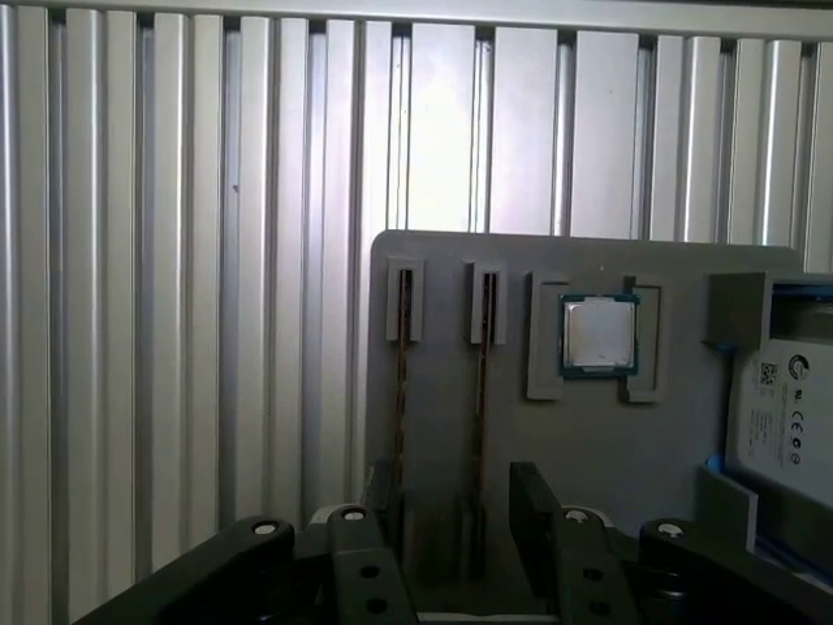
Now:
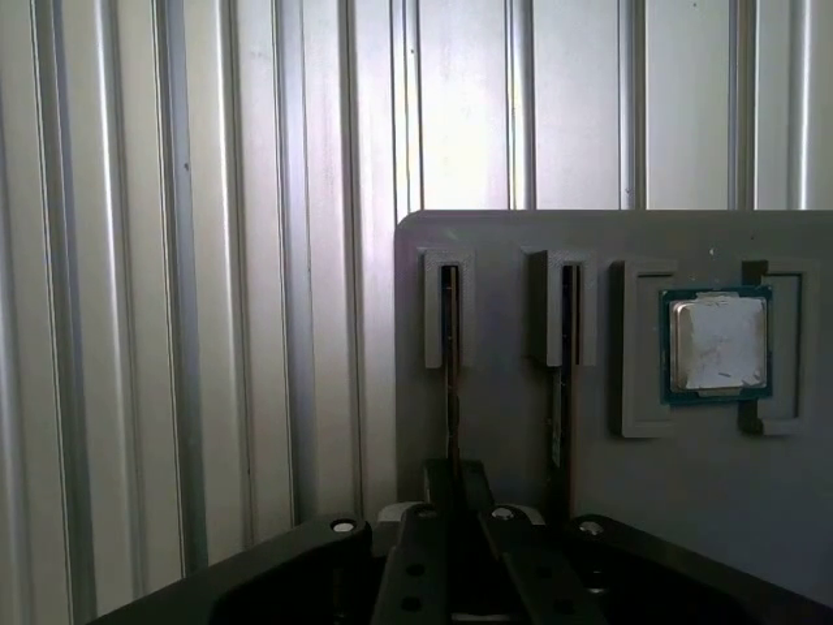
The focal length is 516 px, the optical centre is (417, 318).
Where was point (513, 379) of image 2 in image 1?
[454, 351]
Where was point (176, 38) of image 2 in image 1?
[233, 98]
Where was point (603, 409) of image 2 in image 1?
[517, 377]
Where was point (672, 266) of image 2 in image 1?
[569, 278]
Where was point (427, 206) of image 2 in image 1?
[402, 226]
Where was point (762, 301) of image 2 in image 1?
[631, 305]
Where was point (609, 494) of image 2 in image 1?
[520, 438]
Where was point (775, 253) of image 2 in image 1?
[643, 271]
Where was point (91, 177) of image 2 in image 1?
[168, 192]
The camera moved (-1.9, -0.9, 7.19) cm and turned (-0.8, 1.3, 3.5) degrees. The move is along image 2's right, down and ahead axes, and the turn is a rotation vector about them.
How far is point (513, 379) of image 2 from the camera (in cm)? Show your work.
Match in image 1: (454, 351)
Lens distortion: small
Corrected for the turn = (454, 351) rotated by (0.8, -1.3, -3.5) degrees = (444, 342)
Disparity in x = 444 - 513 = -69 px
Pixels from centre = 444 - 417 = 27 px
Depth = (focal length * move right - pixels from centre * move ahead) / disparity = (516 * (-1.9) - 27 * 7.19) / (-69) = (-980.4 - 194.13) / (-69) = -1174.53 / (-69) = 17.0 cm
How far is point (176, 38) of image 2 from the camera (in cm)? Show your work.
Match in image 1: (233, 98)
Lens distortion: small
Corrected for the turn = (233, 98) rotated by (0.8, -1.3, -3.5) degrees = (205, 100)
Disparity in y = 100 - 38 = 62 px
Pixels from centre = 100 - 318 = -218 px
Depth = (focal length * move down - pixels from centre * move ahead) / disparity = (516 * (-0.9) - (-218) * 7.19) / 62 = (-464.4 - (-1567.42)) / 62 = 1103.02 / 62 = 17.8 cm
